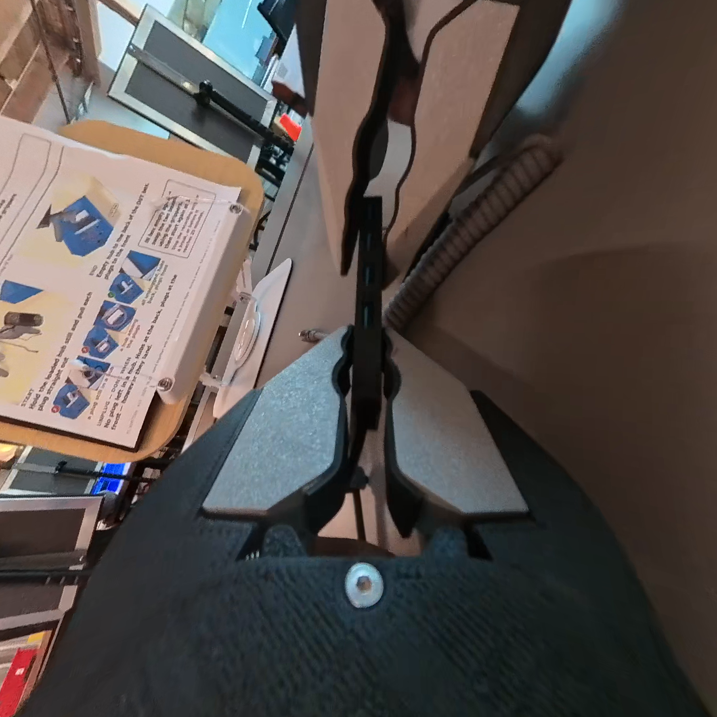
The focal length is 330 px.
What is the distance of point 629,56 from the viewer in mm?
133

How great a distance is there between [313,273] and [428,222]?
241mm

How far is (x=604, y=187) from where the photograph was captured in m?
0.12

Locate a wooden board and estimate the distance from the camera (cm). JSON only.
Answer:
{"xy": [232, 173], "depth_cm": 37.2}

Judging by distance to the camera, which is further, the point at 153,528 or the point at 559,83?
the point at 559,83

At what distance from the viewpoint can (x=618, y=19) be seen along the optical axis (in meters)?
0.14

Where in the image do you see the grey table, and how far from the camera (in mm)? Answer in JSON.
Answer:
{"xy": [609, 390], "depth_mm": 100}

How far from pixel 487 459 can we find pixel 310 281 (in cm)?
31.7

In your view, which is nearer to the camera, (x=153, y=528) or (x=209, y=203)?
(x=153, y=528)

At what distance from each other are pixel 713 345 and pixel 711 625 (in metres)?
0.07

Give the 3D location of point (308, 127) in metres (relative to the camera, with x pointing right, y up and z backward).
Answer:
(-0.103, 0.484, -0.682)

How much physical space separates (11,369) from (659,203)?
462 millimetres

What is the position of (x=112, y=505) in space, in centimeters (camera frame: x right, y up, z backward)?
(-139.4, -83.4, -189.7)

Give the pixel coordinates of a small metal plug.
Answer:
(311, 334)

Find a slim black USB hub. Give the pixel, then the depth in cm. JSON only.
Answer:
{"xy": [368, 273], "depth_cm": 13.1}

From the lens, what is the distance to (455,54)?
10.9 centimetres

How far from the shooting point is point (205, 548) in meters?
0.06

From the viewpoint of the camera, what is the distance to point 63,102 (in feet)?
16.64

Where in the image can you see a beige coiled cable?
(462, 239)

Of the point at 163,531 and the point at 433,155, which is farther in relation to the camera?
the point at 433,155

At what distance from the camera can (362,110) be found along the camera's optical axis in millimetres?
125

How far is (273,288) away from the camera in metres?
0.46
